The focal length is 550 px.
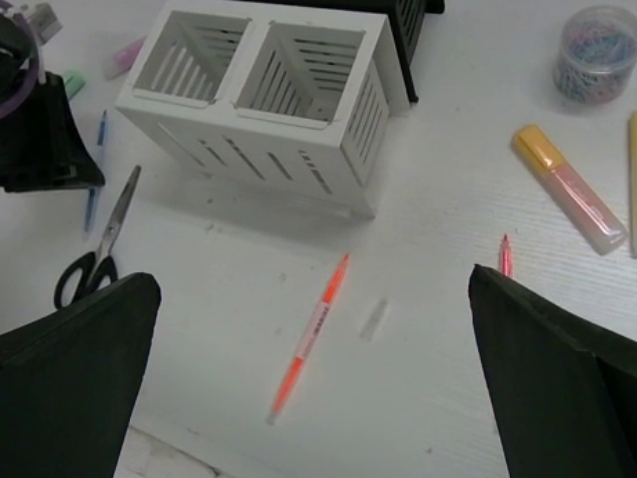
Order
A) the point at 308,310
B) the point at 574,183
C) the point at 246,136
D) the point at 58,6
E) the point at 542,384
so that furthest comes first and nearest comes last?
the point at 58,6, the point at 308,310, the point at 574,183, the point at 246,136, the point at 542,384

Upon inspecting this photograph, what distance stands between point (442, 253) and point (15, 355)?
379 mm

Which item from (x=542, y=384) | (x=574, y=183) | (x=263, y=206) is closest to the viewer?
(x=542, y=384)

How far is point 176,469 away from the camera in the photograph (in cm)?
44.7

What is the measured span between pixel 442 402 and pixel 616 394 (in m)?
0.351

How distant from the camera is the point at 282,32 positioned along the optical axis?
1.311 ft

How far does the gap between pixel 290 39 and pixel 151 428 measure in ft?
1.100

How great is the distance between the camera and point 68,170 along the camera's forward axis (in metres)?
0.462

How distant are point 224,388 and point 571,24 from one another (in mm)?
403

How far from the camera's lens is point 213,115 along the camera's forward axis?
38.1 cm

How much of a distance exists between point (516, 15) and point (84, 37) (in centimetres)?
48.0

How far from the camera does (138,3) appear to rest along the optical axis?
0.626 metres

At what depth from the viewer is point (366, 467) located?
0.407m

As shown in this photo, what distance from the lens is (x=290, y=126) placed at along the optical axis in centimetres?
36.1

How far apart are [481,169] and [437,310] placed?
0.407 ft

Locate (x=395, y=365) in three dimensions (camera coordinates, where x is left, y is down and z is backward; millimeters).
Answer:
(-59, 97, -423)

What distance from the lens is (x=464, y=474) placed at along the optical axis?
0.388 meters

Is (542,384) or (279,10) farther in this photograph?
(279,10)

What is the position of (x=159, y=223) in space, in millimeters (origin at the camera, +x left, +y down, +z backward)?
(151, -16, -524)

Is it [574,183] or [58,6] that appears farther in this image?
[58,6]

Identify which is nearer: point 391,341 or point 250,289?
point 391,341

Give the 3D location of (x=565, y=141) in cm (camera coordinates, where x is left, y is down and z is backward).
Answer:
(-20.3, -8.0, -43.7)

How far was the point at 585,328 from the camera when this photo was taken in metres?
0.098
